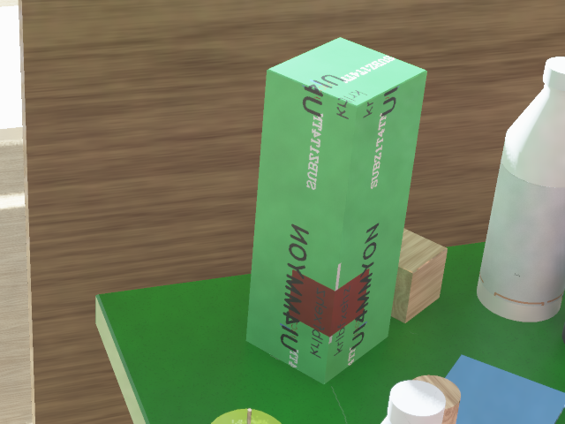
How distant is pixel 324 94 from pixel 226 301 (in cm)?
23.6

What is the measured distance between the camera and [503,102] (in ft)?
4.291

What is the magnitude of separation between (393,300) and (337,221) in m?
0.156

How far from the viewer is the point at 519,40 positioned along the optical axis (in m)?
1.274

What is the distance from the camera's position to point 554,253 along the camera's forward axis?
3.081ft

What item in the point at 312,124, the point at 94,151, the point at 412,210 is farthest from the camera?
the point at 412,210

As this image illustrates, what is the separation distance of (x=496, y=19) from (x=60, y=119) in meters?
0.441

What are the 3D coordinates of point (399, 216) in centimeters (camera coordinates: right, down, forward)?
(8.1, 0.3, 87.6)

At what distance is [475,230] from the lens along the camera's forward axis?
138.7 cm

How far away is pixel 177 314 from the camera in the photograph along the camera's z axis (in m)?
0.942

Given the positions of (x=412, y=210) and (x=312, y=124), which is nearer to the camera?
(x=312, y=124)

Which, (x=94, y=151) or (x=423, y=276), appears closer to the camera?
(x=423, y=276)

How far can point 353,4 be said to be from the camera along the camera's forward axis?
1.187 metres

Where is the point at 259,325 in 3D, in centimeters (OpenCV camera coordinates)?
(-1.7, 8.1, 90.4)

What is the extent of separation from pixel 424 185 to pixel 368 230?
1.616ft

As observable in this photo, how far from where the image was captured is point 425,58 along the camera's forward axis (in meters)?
1.247

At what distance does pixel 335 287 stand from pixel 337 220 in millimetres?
51

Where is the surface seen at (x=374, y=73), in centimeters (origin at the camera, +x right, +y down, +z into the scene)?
(6.0, -8.9, 81.5)

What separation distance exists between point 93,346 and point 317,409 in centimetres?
48.0

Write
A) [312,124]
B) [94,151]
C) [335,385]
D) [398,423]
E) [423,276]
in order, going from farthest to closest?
[94,151] → [423,276] → [335,385] → [312,124] → [398,423]

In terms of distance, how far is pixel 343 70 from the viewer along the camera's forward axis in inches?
32.11

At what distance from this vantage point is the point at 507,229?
0.939m
